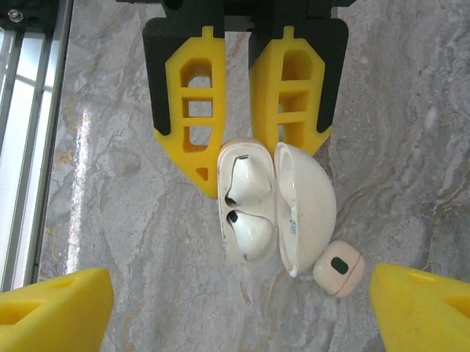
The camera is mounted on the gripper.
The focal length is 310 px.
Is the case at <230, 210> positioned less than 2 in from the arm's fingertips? Yep.
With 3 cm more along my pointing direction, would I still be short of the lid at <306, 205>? Nope.
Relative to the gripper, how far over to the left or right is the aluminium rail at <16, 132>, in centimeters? 23.2 cm to the left.
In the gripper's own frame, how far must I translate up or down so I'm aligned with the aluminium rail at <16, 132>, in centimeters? 3.7 cm down.
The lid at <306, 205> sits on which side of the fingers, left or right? Right.
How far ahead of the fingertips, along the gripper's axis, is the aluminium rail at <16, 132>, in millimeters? 229 mm.
